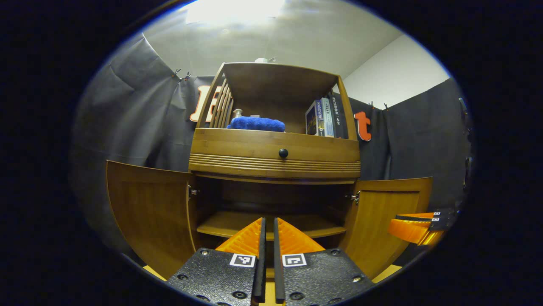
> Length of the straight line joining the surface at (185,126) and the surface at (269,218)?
74.3 cm
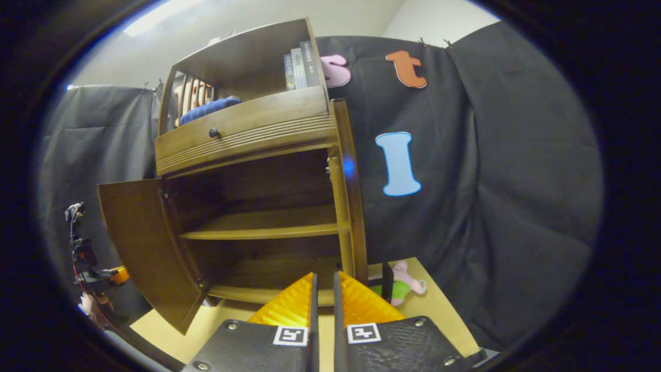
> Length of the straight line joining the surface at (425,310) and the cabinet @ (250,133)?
74.4 cm
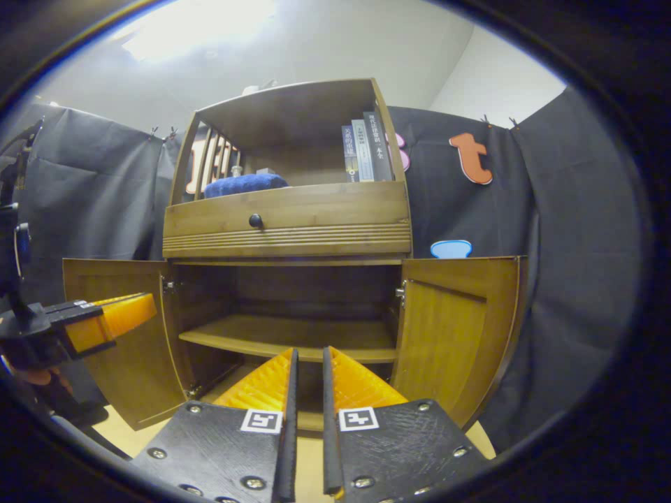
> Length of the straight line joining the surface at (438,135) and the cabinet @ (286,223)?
88.7 cm
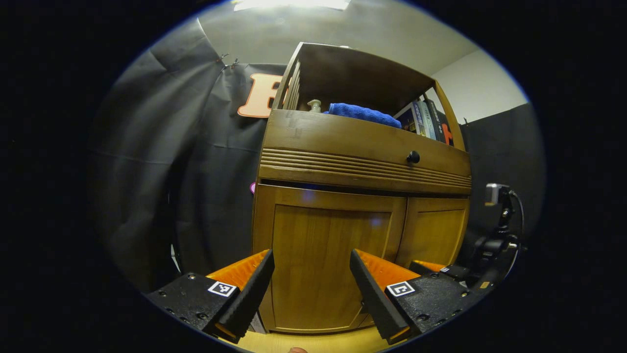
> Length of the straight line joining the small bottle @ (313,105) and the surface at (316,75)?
20.0 cm
